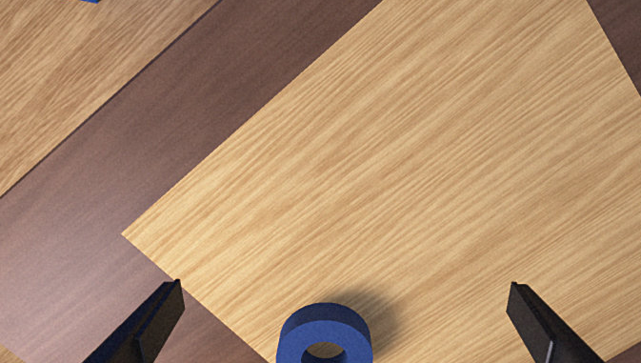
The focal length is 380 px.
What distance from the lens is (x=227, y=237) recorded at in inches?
10.07

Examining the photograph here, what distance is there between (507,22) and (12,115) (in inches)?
40.20

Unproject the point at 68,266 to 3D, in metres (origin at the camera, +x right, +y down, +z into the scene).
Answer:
(-0.168, 0.056, 0.267)

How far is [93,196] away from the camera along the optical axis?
0.250m

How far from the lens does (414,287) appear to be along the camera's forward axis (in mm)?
264

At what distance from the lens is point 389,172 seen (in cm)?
23.7

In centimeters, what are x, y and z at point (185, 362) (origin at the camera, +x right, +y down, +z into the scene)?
(-9.9, 13.3, 29.1)

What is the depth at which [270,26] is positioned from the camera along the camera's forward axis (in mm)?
213

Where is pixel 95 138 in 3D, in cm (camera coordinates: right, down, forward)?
(-13.3, -2.6, 23.7)

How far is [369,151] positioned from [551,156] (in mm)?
114

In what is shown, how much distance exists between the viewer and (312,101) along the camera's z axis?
225 mm

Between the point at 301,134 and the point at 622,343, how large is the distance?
282 mm

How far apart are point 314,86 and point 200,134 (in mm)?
74

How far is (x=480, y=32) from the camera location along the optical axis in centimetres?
20.9

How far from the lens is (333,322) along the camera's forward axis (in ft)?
0.827

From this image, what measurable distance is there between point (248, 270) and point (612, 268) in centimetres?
25.0

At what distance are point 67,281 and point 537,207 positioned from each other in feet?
1.040

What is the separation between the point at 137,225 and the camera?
0.836 feet
